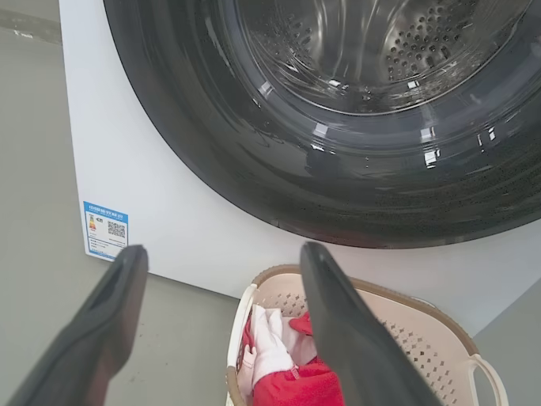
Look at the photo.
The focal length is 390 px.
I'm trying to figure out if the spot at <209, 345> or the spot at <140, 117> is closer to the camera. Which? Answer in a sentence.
The spot at <140, 117> is closer.
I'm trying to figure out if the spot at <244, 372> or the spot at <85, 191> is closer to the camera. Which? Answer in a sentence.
The spot at <244, 372> is closer.
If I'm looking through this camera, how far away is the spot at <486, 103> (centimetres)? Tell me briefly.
Roughly 41.1 centimetres.
